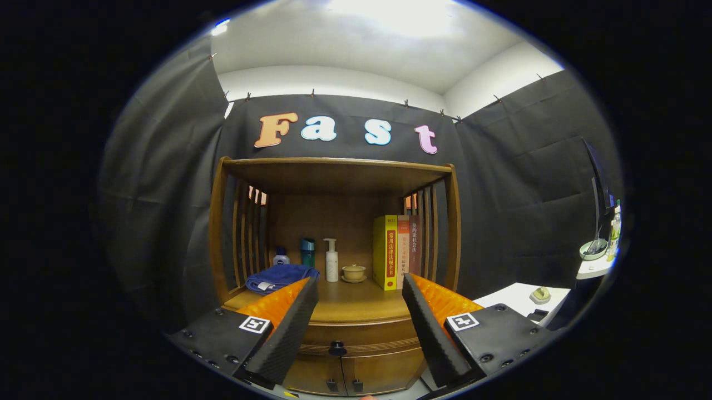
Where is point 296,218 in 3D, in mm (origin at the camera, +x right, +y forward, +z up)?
(-311, 818, -86)

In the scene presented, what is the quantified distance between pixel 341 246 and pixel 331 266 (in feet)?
0.405

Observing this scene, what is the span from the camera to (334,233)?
0.843 meters

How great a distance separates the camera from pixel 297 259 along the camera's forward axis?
788 mm

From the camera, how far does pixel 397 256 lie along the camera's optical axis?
66.9 centimetres

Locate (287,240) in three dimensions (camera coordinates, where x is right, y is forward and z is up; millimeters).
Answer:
(-354, 792, -209)

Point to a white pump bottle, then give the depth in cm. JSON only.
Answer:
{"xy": [331, 260], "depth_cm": 76.8}

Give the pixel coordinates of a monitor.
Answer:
[603, 194]

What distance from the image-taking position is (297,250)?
2.611 ft

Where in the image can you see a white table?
(523,300)

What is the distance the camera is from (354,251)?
849 millimetres

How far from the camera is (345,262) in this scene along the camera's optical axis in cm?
83.1

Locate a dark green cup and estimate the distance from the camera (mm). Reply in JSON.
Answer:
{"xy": [307, 251], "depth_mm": 766}

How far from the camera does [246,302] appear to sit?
0.380m

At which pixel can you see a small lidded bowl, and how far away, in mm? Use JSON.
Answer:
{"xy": [354, 272], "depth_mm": 749}

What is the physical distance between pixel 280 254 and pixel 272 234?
0.116 m

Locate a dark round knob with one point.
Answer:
(337, 349)

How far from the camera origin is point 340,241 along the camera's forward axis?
0.843 meters
